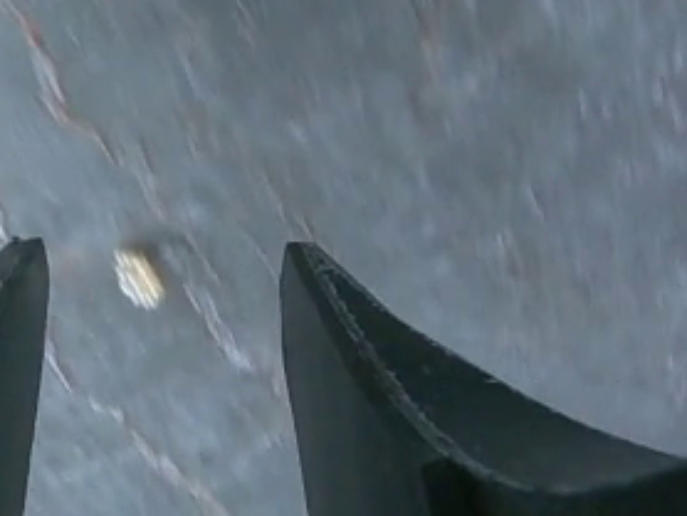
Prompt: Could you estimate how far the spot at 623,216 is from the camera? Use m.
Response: 0.244

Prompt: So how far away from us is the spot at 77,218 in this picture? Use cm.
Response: 21.0

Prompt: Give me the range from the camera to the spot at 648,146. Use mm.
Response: 232

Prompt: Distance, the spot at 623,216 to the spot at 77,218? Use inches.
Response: 5.1

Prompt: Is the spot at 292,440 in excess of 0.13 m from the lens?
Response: Yes

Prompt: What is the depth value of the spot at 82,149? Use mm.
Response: 199

